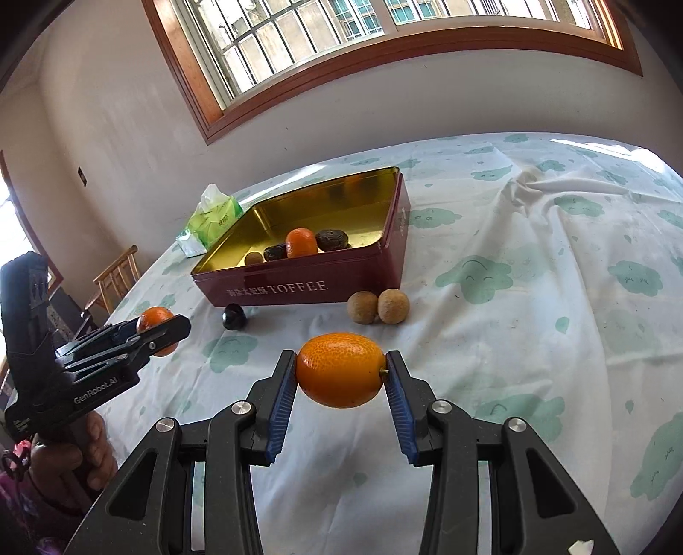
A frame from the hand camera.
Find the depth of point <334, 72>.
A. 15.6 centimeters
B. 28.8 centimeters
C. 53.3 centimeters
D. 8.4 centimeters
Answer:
C. 53.3 centimeters
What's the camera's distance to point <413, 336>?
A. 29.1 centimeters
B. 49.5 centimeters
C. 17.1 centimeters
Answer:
C. 17.1 centimeters
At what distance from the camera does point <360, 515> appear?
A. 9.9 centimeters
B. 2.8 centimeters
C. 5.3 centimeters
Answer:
A. 9.9 centimeters
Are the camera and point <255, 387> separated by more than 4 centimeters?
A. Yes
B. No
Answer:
A. Yes
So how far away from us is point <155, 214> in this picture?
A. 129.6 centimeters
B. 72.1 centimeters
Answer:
A. 129.6 centimeters
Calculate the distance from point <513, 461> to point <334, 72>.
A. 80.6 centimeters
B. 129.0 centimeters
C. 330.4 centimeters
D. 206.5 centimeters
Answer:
A. 80.6 centimeters
